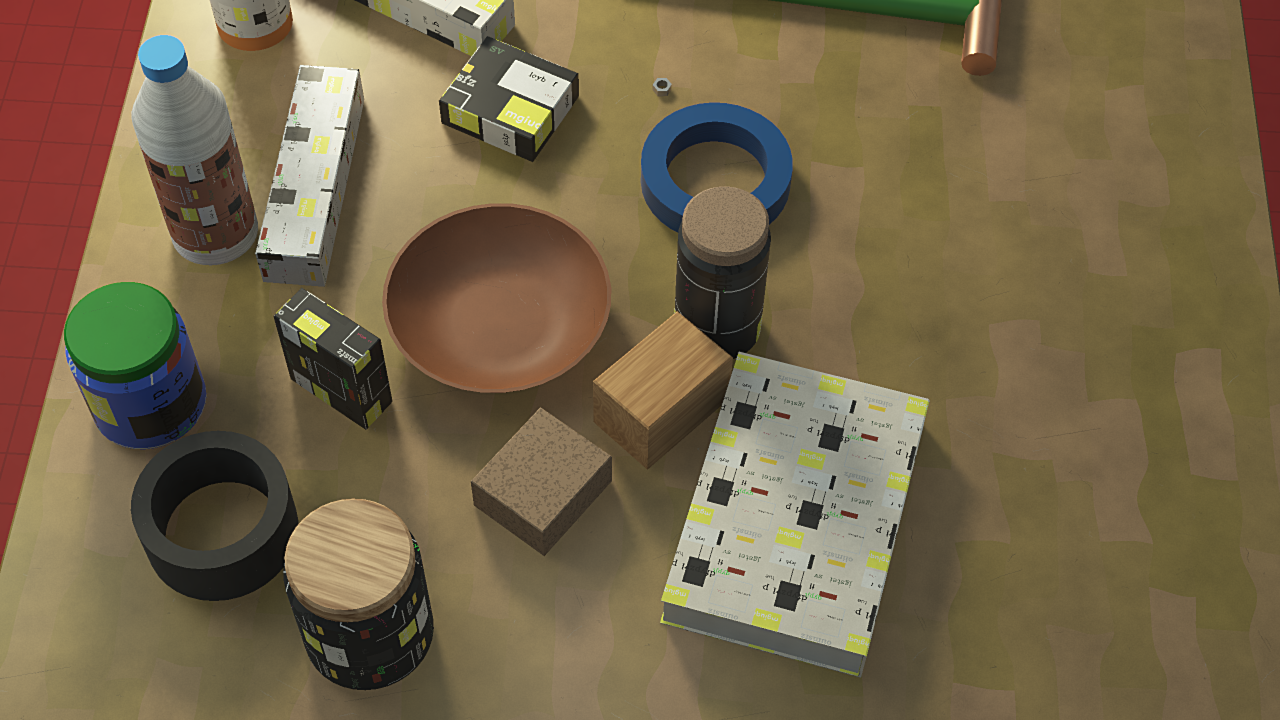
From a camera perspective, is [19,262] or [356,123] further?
[19,262]

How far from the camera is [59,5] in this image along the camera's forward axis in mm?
2391

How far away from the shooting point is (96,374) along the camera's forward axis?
49.13 inches

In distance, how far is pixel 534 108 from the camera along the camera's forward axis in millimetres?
1456

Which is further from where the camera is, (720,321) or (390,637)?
(720,321)

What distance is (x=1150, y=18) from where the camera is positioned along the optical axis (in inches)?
60.96

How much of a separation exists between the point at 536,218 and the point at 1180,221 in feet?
1.58

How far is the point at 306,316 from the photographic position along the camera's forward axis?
4.230ft

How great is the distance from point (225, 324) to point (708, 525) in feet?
1.27

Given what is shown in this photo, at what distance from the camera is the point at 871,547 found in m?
1.25

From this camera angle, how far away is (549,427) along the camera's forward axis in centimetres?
129.9

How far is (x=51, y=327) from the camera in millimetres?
2138

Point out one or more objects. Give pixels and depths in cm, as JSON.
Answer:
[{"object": "box", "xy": [310, 176], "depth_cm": 140.9}]

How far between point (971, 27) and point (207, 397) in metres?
0.65

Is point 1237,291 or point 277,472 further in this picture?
point 1237,291

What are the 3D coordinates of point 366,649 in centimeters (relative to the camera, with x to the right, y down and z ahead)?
(-16.7, 17.7, 117.7)

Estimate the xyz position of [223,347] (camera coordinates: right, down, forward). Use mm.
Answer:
(-297, -9, 1373)

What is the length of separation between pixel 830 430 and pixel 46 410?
54.5 cm
